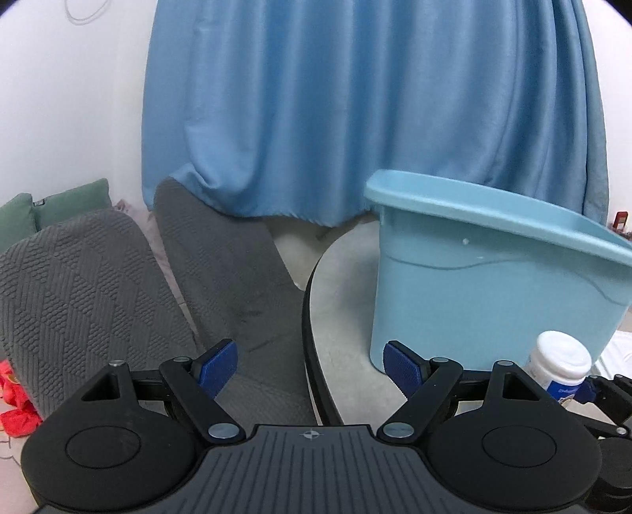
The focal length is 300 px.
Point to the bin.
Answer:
(490,285)

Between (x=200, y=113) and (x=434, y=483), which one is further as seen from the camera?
(x=200, y=113)

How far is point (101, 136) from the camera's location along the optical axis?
3.438ft

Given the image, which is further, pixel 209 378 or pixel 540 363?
pixel 540 363

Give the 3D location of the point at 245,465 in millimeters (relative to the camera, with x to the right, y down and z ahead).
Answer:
(-13, 38, 49)

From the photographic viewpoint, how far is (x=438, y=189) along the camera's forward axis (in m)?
0.357

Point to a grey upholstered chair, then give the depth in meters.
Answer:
[119,293], 0.477 meters

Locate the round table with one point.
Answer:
(340, 301)

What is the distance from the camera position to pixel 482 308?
20.2 cm

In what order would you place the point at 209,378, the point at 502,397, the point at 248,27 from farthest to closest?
the point at 248,27
the point at 209,378
the point at 502,397

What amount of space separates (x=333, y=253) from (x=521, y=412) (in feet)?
1.653

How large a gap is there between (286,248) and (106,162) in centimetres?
103.1

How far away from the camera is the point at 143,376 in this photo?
0.085m

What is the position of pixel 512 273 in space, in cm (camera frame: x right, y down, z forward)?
(14.5, -0.1, 18.0)

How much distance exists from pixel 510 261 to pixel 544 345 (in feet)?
0.212

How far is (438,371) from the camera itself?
0.300 ft

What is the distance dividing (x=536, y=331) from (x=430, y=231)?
0.439ft

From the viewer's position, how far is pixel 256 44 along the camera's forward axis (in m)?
0.640

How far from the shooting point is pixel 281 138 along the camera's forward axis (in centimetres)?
79.1

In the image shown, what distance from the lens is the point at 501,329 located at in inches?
8.04
